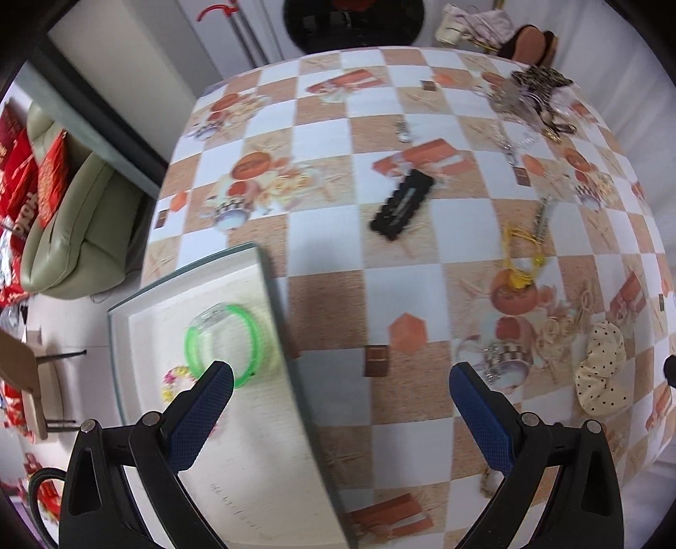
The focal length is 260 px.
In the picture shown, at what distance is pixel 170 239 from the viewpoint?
258mm

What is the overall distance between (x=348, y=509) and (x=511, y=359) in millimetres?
194

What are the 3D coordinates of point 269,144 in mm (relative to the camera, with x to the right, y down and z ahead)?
(-86, -172, 269)

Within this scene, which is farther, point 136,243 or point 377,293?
point 136,243

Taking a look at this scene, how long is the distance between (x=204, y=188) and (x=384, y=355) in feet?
0.899

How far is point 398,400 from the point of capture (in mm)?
190

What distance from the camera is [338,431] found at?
0.622 feet

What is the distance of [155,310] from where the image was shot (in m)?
0.236

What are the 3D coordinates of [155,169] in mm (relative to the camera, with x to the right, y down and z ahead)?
(-718, -460, 740)

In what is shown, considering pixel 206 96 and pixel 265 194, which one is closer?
pixel 265 194

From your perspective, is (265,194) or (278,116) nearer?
(265,194)

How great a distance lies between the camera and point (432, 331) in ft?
0.651

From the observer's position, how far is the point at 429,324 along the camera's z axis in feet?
0.657

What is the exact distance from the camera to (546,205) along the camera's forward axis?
20.7cm

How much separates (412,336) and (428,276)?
2.03 inches

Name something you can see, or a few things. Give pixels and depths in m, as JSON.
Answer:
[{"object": "tray", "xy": [271, 304], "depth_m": 0.189}]

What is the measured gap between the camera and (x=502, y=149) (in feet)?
0.750

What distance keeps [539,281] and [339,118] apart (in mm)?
283
